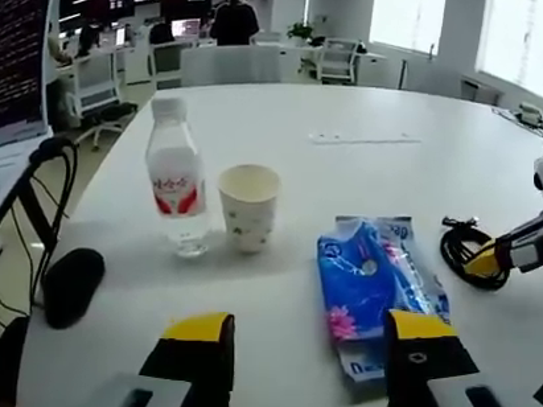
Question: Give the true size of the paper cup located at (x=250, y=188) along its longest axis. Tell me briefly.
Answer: Roughly 97 mm.

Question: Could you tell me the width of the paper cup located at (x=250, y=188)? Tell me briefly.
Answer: Around 51 mm, I'd say.

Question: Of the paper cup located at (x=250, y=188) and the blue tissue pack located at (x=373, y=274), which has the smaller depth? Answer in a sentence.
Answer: It's the blue tissue pack.

